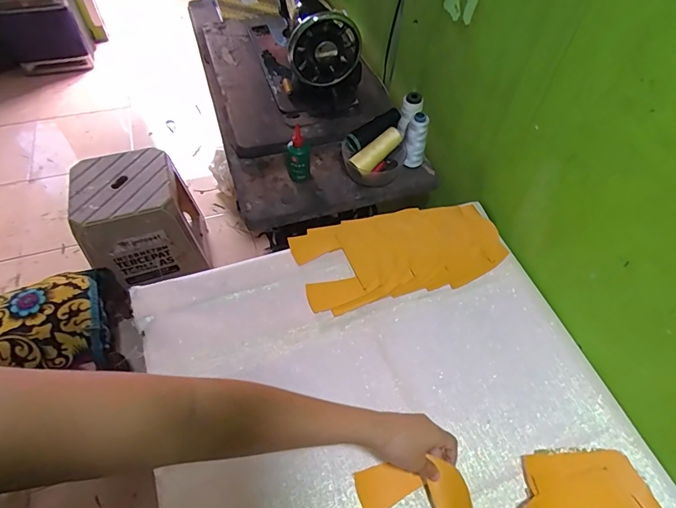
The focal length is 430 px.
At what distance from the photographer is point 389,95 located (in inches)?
40.07

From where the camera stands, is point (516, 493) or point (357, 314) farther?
point (357, 314)

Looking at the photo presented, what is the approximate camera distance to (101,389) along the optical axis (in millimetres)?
293

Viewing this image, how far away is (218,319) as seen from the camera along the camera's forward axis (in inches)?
25.84

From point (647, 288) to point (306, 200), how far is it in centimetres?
54.4

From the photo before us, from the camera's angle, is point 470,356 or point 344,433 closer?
point 344,433

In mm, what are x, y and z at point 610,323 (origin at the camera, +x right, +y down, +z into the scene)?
(383, 97, 584)

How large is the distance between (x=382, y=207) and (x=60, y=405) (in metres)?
0.639

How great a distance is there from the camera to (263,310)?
2.173ft

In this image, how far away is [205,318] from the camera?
65.8 centimetres

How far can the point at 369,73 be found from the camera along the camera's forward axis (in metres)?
0.988

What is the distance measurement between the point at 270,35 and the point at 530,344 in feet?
3.101

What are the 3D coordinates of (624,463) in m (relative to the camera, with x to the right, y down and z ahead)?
(0.362, 0.263, 0.529)

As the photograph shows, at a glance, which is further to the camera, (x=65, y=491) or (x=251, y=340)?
(x=65, y=491)

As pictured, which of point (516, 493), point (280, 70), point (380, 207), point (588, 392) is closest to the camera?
point (516, 493)

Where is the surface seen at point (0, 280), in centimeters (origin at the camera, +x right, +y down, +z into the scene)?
(-119.1, 9.0, 157.7)

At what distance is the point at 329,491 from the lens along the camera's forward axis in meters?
0.524

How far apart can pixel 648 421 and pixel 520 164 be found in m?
0.405

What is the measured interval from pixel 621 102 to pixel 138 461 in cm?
58.5

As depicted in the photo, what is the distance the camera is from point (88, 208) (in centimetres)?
122.9

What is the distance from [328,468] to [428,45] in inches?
31.46

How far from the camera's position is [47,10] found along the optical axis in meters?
2.111

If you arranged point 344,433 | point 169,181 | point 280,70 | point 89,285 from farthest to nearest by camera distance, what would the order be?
point 169,181 > point 89,285 > point 280,70 > point 344,433
